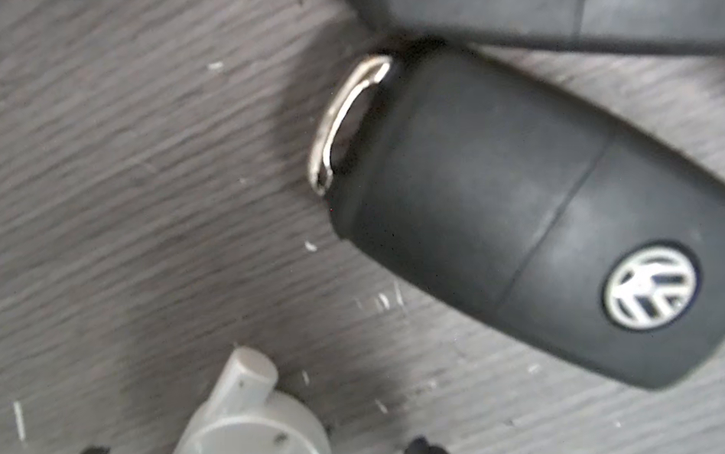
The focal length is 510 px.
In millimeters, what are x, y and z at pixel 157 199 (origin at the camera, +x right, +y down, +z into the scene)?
(-36, -4, 84)

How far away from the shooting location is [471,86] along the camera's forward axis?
0.072m

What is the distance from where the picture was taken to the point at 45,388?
0.304 ft

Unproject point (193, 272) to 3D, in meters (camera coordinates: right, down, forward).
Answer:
(-0.031, 0.008, 0.090)

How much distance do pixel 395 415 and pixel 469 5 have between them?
0.072 metres

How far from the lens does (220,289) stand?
0.092 metres

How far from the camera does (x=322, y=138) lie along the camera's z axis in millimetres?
78

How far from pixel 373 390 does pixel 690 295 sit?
0.170 ft

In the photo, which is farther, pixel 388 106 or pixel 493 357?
pixel 493 357

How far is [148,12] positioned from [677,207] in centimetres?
8.0

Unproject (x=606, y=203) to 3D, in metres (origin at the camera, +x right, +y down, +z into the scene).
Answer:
(0.032, -0.003, 0.079)

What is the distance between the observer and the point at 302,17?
0.078m

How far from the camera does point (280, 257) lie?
0.300ft

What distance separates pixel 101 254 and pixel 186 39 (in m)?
0.039

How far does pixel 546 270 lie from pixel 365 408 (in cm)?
4.4

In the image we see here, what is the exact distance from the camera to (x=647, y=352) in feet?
0.292

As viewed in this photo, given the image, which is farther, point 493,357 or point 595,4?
point 493,357

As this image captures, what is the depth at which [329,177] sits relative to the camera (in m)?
0.081

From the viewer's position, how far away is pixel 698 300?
0.284 feet

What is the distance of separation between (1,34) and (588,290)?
0.318ft

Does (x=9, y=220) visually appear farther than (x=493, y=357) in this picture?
No
